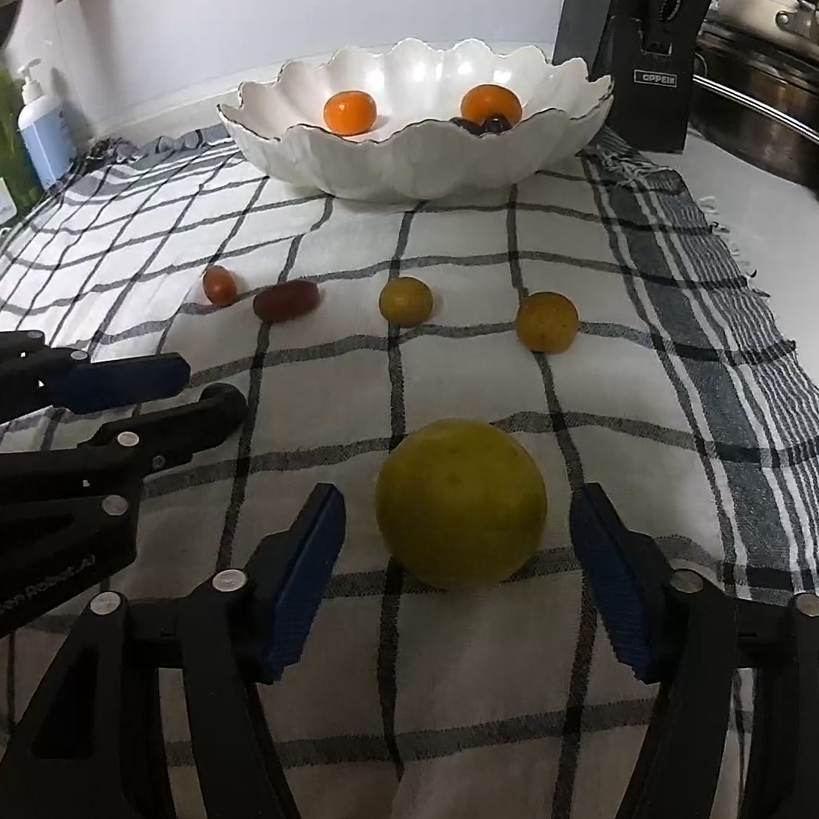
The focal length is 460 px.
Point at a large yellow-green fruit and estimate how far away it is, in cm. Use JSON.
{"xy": [460, 503], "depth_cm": 10.4}
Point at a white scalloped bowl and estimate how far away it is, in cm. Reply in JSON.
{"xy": [377, 162], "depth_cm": 21.1}
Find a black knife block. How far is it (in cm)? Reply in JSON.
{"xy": [661, 44], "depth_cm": 27.5}
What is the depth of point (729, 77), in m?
0.315
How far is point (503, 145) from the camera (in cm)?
21.1
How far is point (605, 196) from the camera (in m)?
0.280
